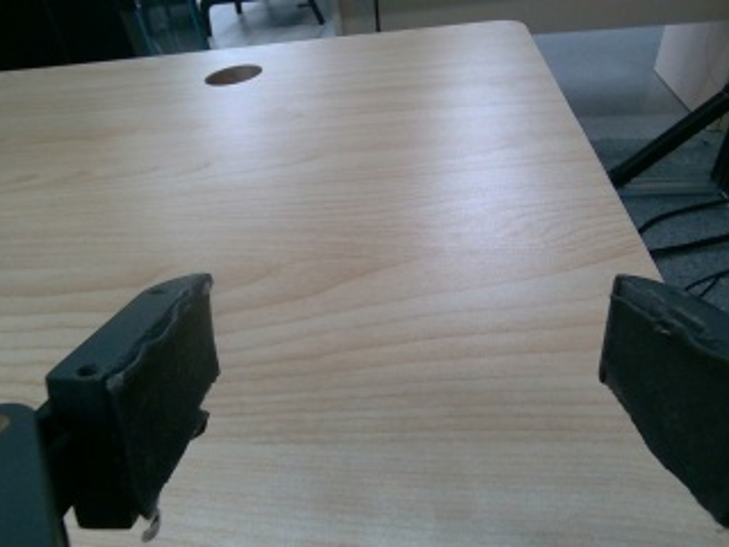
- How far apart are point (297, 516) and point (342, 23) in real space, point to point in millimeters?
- Approximately 1630 mm.
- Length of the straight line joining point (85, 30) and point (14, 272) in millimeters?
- ~1496 mm
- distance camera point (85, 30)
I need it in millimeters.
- It's roughly 1401 mm from the lens.
